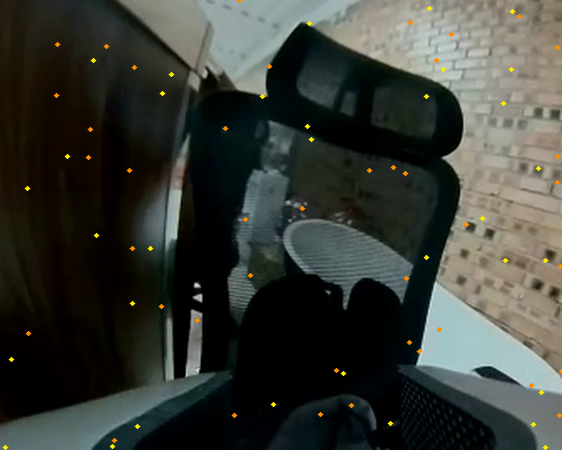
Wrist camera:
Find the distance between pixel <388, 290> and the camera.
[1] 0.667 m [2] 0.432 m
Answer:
[2] 0.432 m
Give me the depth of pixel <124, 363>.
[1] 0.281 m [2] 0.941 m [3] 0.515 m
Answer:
[1] 0.281 m
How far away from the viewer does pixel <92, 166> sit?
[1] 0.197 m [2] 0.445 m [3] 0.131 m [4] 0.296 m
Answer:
[1] 0.197 m
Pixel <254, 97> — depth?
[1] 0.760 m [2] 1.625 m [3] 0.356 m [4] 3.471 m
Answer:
[3] 0.356 m
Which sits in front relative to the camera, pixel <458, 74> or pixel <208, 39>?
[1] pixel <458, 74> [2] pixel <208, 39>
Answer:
[2] pixel <208, 39>
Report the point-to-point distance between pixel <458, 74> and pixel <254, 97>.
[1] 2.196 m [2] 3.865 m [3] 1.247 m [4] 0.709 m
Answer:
[3] 1.247 m
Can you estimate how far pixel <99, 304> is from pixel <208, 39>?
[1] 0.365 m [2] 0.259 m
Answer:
[1] 0.365 m
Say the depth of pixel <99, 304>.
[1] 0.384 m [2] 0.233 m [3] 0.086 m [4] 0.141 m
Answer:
[2] 0.233 m
